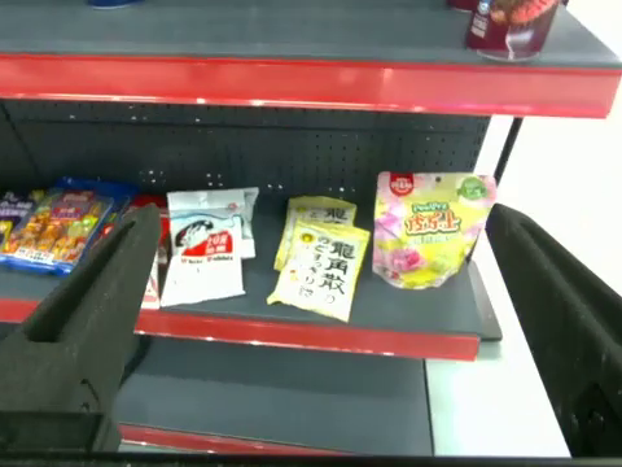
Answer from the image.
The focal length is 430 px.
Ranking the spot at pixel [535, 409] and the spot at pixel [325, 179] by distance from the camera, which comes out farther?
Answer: It would be the spot at pixel [535, 409].
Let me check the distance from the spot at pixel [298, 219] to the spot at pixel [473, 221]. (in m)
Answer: Straight line: 0.30m.
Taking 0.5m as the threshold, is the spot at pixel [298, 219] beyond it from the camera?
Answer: yep
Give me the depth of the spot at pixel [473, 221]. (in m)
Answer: I'd estimate 0.64m.
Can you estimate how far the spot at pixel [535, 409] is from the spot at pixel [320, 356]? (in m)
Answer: About 0.58m apart.
